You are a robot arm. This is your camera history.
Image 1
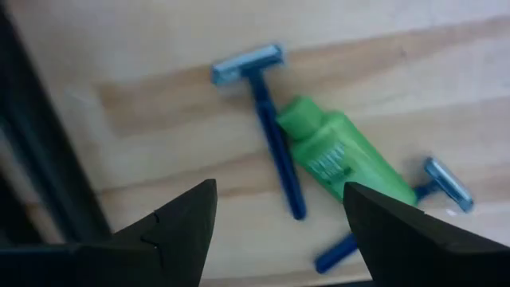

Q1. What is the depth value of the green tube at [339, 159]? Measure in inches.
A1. 6.1 inches.

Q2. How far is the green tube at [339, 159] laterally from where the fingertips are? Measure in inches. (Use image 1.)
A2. Right by 1.5 inches.

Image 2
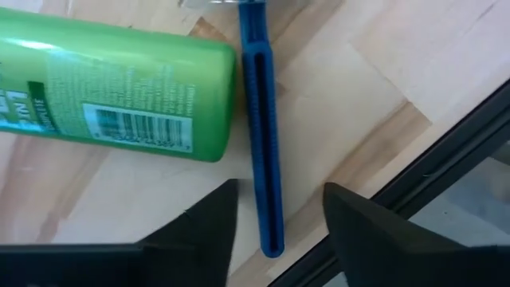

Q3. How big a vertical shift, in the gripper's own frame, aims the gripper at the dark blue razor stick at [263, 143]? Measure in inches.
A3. Up by 1.0 inches.

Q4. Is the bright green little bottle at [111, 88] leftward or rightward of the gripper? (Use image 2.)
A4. Left.

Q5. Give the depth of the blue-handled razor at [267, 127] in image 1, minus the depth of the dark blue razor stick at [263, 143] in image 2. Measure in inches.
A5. 2.9 inches.

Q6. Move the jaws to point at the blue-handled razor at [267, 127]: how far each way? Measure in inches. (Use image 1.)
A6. Left by 0.2 inches, up by 0.4 inches.

